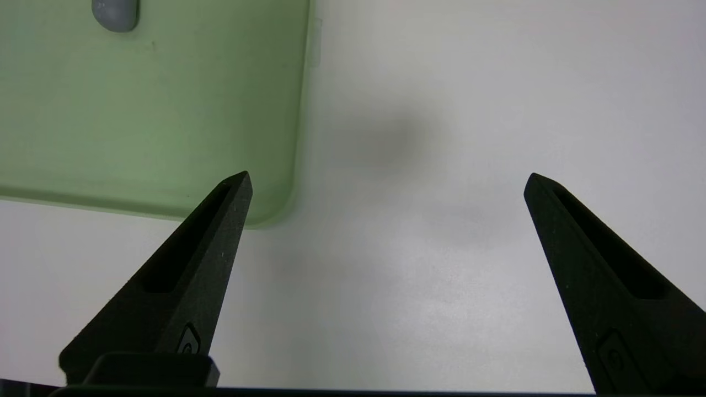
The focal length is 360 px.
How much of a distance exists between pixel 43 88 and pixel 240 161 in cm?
14.7

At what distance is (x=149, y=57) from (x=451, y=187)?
0.737ft

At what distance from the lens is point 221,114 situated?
0.803 feet

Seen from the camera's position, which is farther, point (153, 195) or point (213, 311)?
point (153, 195)

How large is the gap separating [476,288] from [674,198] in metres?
0.144

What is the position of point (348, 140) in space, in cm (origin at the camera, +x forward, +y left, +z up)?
(24.4, 0.5, 4.2)

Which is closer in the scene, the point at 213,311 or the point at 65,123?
the point at 213,311

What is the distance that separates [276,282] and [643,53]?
29.0 centimetres

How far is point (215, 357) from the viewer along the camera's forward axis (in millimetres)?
254

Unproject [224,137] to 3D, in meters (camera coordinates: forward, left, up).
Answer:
(0.245, 0.090, 0.045)

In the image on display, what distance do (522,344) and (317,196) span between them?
17.4cm

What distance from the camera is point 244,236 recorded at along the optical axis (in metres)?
0.250

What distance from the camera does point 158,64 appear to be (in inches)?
9.61

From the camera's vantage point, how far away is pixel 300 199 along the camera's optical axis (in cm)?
24.7

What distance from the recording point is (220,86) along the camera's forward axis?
0.244 m

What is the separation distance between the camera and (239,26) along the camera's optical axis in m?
0.241

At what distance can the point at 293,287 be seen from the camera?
0.250m

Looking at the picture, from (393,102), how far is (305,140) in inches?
2.54

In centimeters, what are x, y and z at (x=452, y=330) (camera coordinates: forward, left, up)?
(24.7, -6.6, -8.7)

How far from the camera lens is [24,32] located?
245 millimetres
